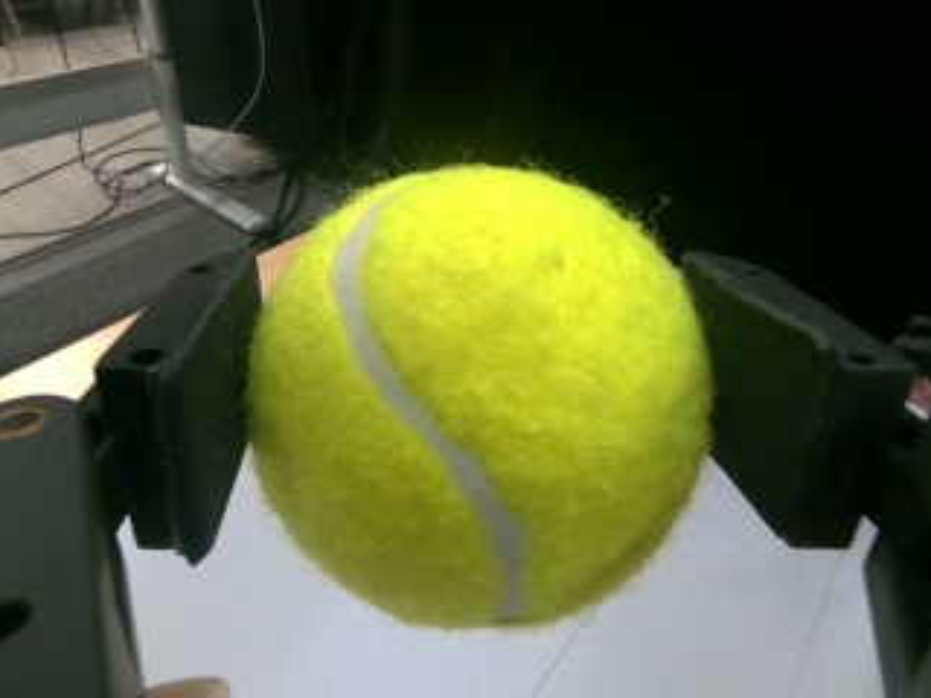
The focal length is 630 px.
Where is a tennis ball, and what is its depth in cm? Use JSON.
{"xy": [481, 367], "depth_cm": 7.4}
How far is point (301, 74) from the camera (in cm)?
175.1
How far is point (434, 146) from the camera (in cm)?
161.0
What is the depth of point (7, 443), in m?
0.067
